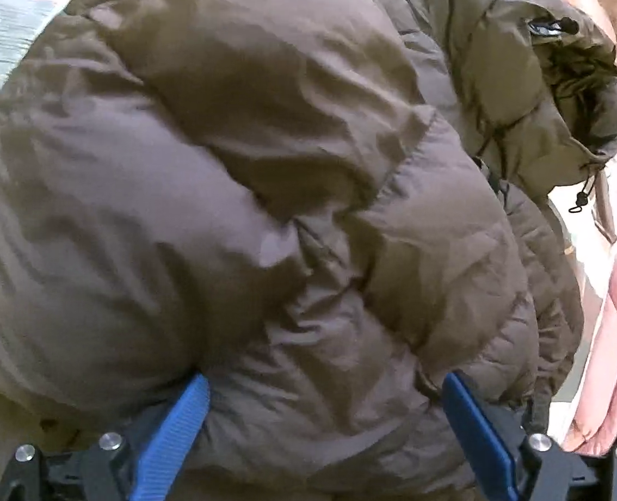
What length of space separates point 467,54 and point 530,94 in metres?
0.07

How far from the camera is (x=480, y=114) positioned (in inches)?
8.99

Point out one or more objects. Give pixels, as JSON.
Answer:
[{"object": "puffy jacket", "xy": [236, 220]}]

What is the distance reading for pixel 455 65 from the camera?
0.688ft

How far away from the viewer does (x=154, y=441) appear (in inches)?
2.65

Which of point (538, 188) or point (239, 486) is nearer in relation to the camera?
point (239, 486)

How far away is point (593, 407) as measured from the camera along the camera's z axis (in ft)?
1.82

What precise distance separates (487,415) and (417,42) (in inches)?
8.57

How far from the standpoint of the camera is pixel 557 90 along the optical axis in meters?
0.31

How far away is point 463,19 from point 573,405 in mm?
850

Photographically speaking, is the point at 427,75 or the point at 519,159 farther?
the point at 519,159

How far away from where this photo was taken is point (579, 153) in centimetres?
24.5

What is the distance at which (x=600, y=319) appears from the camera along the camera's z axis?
2.070ft

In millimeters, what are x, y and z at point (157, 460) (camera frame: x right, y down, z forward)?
(-39, 51, 66)

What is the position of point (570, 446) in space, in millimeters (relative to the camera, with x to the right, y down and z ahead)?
(698, 502, 565)

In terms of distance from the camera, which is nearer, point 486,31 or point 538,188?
point 486,31

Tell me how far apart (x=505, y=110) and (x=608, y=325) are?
0.84 metres

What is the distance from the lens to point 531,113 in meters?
0.23
